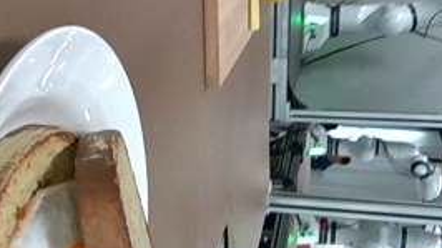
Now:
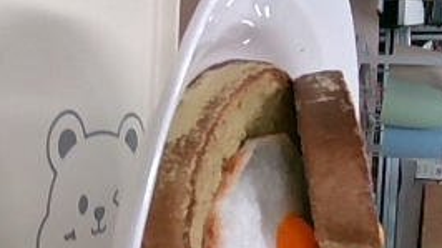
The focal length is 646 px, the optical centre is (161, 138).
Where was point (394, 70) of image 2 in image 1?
out of view
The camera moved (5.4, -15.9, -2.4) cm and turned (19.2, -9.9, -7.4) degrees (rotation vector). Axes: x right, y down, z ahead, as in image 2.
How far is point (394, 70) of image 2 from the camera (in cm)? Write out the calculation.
Match in image 1: out of view, so can't triangulate
Depth: about 107.7 cm
